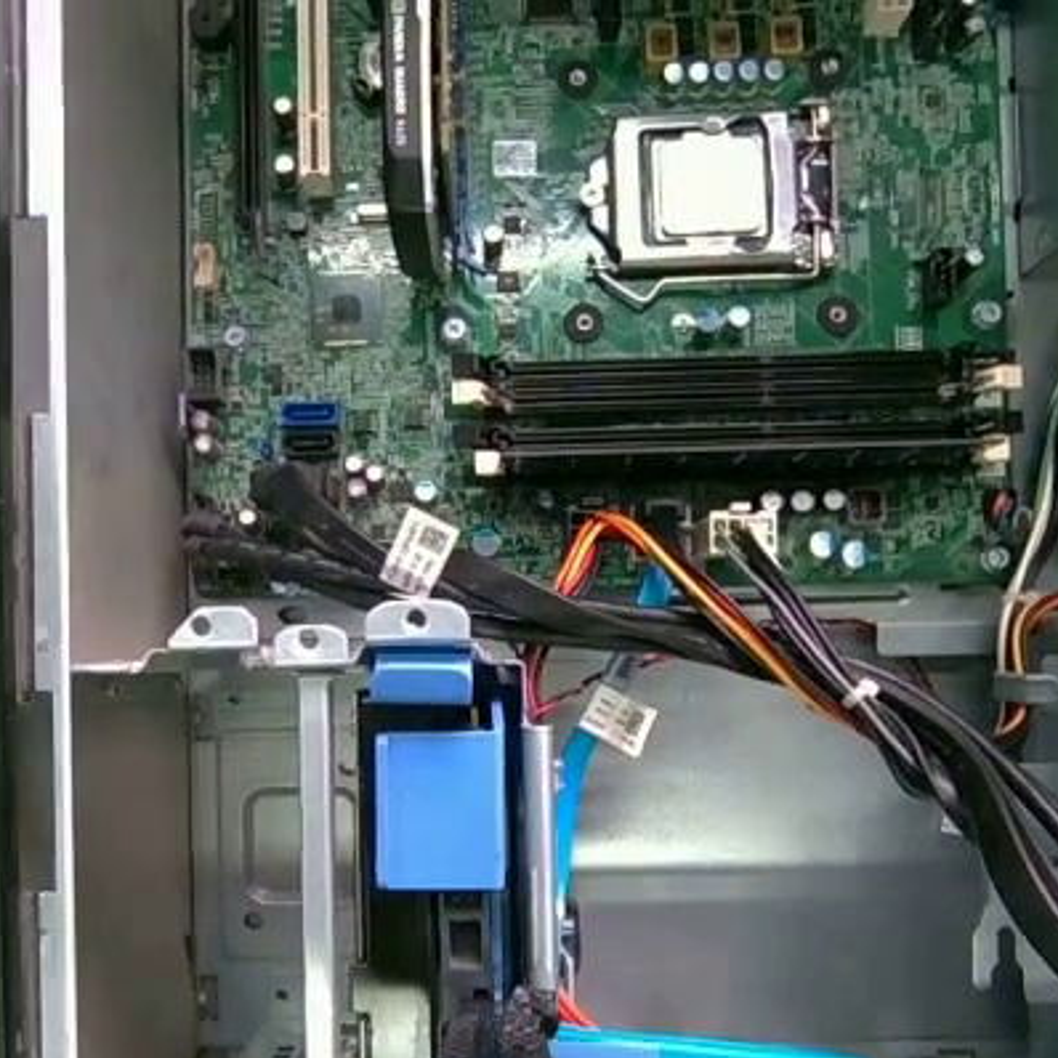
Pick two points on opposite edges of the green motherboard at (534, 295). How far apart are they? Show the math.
True size ≈ 24.3 cm
Edges: (190, 295), (1006, 295)
Size in pixels = 1006 - 190 = 816 px
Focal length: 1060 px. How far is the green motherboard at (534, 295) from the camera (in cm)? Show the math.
Depth = focal length × true size / size in pixels = 1060 × 24.3 / 816 = 31.6 cm
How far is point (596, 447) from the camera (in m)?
0.297
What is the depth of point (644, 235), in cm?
30.9
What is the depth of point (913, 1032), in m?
0.321
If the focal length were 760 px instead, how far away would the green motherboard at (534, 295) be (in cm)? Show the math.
Depth = focal length × true size / size in pixels = 760 × 24.3 / 816 = 22.6 cm
